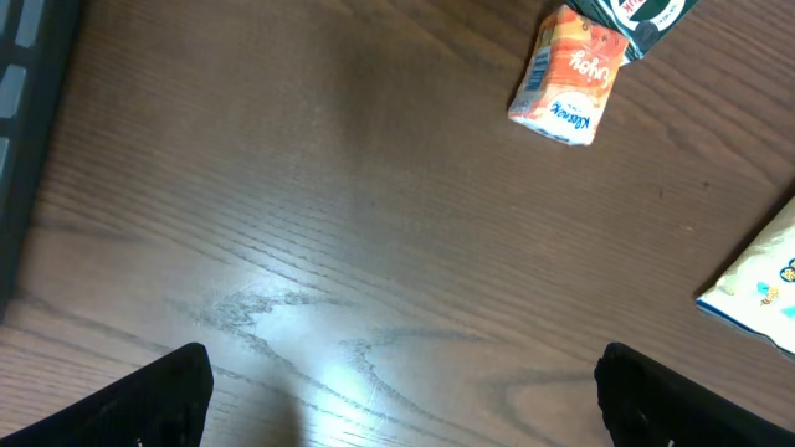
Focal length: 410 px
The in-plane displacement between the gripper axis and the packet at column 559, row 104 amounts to four inches right and one inch up.
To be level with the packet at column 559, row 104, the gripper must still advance seven inches.
